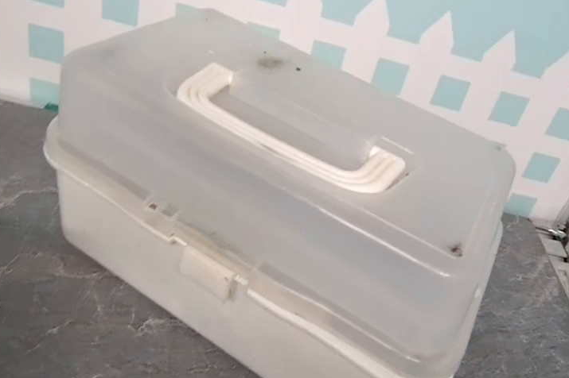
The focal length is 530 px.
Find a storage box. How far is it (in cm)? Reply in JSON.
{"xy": [299, 208], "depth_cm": 26.5}
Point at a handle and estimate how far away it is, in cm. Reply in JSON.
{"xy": [368, 179], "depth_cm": 28.4}
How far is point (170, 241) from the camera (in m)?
0.30
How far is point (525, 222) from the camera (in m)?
0.54
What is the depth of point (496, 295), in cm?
44.3
